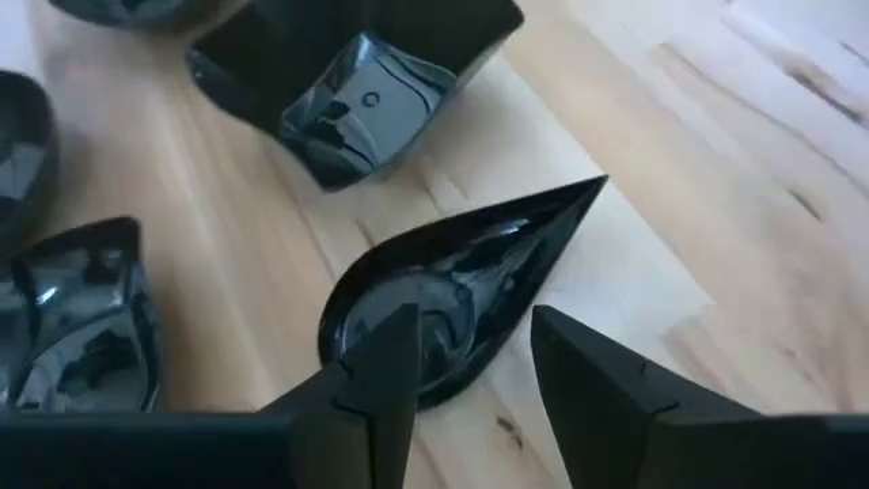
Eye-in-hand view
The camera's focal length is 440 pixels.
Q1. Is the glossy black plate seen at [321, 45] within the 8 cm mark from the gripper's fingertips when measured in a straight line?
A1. No.

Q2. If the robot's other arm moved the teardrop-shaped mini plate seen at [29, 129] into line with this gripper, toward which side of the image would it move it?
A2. Right.

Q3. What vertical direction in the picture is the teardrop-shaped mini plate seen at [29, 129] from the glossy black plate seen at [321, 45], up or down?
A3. Down.

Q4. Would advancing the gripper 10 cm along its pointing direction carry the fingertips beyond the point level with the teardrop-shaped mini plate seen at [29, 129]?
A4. Yes.

